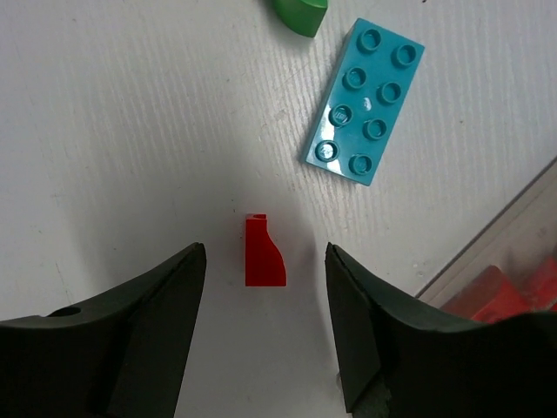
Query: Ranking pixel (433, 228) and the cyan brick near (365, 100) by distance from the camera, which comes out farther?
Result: pixel (433, 228)
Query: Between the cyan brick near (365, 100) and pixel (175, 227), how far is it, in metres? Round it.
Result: about 0.11 m
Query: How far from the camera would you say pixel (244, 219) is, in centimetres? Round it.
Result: about 17 cm
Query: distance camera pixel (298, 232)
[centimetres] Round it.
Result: about 17 cm
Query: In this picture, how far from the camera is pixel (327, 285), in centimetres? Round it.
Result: about 14 cm
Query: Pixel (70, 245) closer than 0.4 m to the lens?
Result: yep
